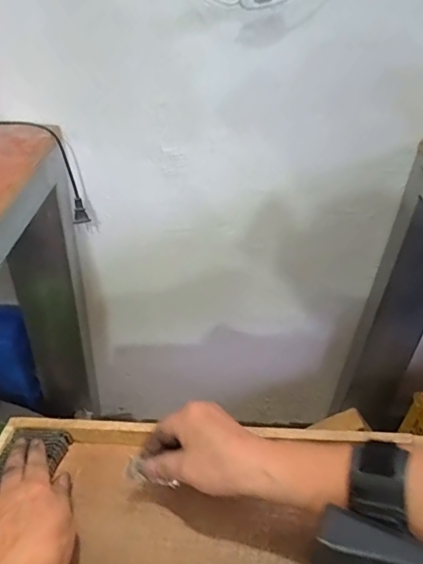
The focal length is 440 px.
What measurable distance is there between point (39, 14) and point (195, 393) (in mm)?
752

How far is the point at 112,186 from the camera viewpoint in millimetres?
689

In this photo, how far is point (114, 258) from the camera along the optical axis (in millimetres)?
758

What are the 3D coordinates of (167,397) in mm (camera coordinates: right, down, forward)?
(-98, 260, 1004)

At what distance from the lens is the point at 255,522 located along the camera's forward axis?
0.372 m

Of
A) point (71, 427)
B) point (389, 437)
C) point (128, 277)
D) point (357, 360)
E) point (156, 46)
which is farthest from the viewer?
point (357, 360)

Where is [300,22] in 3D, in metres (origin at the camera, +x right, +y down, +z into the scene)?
(0.104, -0.302, 0.507)

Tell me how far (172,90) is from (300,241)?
329 millimetres

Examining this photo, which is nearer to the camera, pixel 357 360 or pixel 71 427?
pixel 71 427

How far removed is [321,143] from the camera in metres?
0.637

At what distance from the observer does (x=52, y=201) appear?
637mm

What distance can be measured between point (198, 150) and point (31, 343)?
47.6 cm

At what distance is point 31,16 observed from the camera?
0.549 metres

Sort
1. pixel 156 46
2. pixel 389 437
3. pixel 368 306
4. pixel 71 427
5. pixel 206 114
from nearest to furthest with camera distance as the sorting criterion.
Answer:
1. pixel 389 437
2. pixel 71 427
3. pixel 156 46
4. pixel 206 114
5. pixel 368 306

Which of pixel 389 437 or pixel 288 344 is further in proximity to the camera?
pixel 288 344

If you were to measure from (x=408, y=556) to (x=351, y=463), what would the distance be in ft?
0.197

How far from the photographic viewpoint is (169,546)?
0.364 meters

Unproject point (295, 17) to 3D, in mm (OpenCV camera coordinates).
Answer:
(97, -306, 504)

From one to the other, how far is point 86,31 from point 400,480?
59.1cm

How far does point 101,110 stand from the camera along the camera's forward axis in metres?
0.621

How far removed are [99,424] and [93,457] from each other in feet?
0.100

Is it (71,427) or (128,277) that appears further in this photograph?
(128,277)

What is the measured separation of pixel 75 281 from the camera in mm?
752
